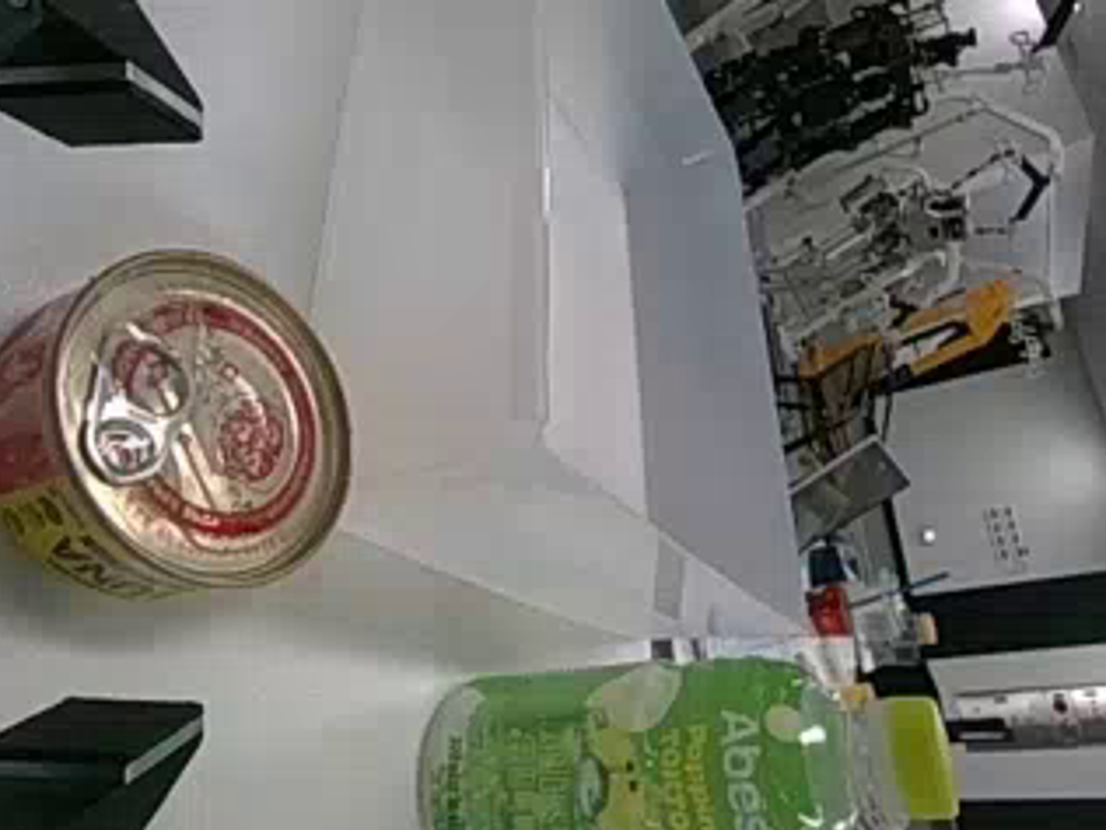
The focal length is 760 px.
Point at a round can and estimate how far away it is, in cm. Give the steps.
Location: (159, 411)
Edges: (8, 531), (320, 350)
Size in pixels = √((320 - 8)² + (531 - 350)²) = 361 px
Real size ≈ 7.9 cm
Depth = focal length × real size / size in pixels = 760 × 7.9 / 361 = 16.6 cm
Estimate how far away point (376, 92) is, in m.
0.278
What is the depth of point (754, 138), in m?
2.952
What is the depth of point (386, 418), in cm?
20.7
